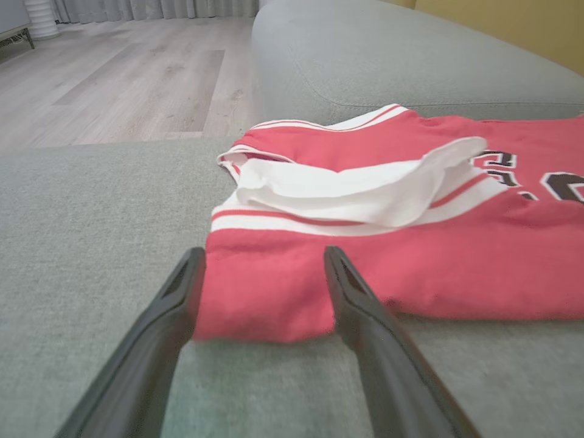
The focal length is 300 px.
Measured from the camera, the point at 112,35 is 91.6in away.
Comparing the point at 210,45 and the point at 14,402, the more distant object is the point at 210,45.
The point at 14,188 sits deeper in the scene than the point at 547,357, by 3.3in.
